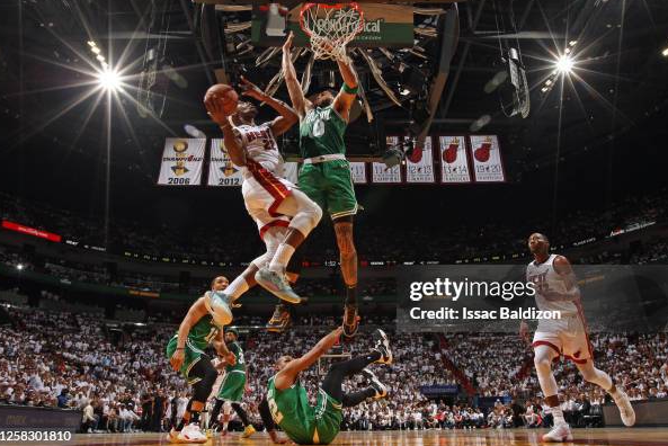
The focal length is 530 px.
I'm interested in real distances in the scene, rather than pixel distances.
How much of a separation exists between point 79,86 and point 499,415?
810 inches

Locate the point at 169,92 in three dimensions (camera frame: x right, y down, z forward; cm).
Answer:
(-641, -507, 2082)

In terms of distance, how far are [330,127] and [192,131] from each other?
1679 cm

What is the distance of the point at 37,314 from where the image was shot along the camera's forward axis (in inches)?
991

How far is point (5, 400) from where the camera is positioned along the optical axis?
12947 mm

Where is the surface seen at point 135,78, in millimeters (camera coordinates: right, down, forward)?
(-7109, -5191, 19168)

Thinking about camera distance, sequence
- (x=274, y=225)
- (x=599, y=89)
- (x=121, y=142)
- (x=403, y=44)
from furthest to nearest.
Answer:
1. (x=121, y=142)
2. (x=599, y=89)
3. (x=403, y=44)
4. (x=274, y=225)

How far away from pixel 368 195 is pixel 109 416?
20.7 m

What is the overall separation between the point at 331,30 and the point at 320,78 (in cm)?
446

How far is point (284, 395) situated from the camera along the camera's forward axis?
434 cm

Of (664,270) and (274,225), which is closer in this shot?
(274,225)

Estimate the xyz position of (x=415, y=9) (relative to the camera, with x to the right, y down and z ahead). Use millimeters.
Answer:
(1261, -3319, 8304)

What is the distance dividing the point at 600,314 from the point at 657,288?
8.31 ft

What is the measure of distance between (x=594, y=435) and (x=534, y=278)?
2.93 metres

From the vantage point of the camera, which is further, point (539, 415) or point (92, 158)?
point (92, 158)

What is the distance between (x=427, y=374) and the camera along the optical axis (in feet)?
78.0

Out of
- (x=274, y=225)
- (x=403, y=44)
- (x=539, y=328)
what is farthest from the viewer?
(x=403, y=44)

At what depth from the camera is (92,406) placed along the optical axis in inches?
613

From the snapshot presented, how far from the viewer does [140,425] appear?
16.1 meters

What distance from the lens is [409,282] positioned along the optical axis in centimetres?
3108

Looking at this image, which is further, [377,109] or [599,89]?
[599,89]

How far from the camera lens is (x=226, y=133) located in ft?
13.6

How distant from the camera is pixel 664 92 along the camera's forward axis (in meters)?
22.4
